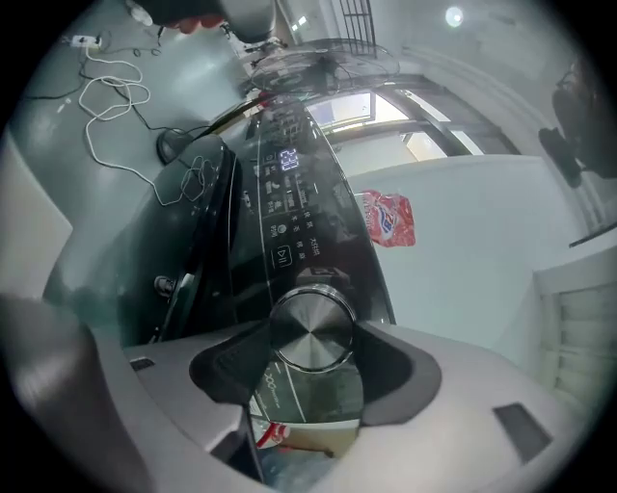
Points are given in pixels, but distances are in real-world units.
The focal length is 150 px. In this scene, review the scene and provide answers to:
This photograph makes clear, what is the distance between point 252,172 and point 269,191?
0.177 feet

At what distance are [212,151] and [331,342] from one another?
0.316 meters

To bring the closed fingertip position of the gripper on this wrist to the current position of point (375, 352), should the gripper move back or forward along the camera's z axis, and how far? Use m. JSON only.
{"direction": "back", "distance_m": 0.042}

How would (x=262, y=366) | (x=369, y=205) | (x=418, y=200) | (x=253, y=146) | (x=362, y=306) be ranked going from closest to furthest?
(x=262, y=366), (x=362, y=306), (x=253, y=146), (x=369, y=205), (x=418, y=200)

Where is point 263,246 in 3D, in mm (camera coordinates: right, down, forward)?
(-46, 0, 138)

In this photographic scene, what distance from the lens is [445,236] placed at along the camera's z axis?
0.750 m

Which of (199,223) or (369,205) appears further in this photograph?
(369,205)

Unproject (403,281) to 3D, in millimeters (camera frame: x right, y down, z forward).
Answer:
(537, 203, 745)

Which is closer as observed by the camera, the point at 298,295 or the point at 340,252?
the point at 298,295

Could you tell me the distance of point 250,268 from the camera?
0.135 metres

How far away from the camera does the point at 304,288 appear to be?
10.0 cm

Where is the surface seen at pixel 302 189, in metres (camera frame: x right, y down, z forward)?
(-0.009, -0.061, 0.148)

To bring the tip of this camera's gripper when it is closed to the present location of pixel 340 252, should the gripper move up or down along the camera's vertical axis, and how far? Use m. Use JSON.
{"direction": "up", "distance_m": 0.048}

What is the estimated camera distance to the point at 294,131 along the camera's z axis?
194mm

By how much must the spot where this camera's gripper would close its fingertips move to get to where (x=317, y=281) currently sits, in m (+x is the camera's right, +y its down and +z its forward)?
(0.013, -0.024, 0.011)

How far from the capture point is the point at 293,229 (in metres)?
0.136

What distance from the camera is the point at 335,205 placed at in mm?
135

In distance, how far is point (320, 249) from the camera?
0.125 meters

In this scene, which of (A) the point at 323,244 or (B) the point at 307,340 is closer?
(B) the point at 307,340

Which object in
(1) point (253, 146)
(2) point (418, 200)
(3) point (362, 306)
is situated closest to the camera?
(3) point (362, 306)

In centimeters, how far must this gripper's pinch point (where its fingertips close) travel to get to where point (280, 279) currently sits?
3.6

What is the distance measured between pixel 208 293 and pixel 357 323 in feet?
0.513

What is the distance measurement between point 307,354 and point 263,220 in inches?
5.10

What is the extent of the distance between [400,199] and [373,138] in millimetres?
1735

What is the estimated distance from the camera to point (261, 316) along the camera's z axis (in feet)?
0.399

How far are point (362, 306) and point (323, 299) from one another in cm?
3.4

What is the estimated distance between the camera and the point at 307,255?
12.6 cm
